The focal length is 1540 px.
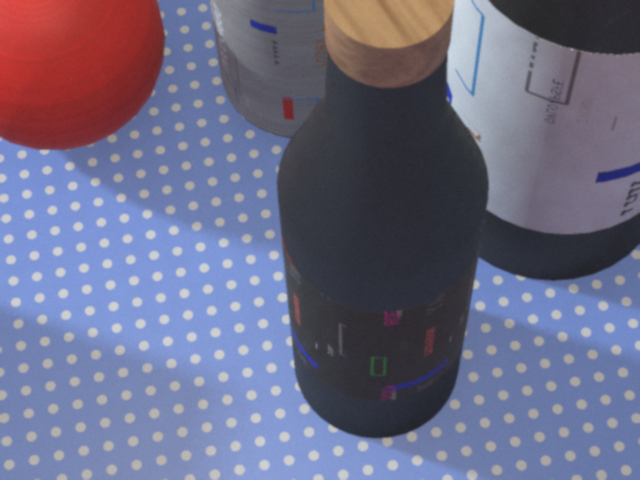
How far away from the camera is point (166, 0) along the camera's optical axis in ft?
2.06

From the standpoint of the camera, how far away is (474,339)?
56.1 centimetres

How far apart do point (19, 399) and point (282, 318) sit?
0.327 feet

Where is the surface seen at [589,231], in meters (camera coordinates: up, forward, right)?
(0.003, 0.534, 0.094)

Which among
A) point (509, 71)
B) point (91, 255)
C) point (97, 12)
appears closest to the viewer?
point (509, 71)

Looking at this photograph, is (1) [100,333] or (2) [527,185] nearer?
(2) [527,185]

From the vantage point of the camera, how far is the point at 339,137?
0.39m

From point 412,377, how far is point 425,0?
176 mm

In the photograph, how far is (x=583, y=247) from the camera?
21.48 inches

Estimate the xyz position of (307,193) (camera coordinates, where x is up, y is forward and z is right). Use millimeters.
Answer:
(13, 414, -3)

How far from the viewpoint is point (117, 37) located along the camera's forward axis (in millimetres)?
545

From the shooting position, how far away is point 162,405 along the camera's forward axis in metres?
0.55

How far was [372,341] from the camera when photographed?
0.46 metres

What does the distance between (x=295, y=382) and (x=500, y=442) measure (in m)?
0.08

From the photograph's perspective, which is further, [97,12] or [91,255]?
[91,255]

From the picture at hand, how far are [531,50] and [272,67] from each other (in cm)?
13.4

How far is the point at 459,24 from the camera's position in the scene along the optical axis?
18.53 inches
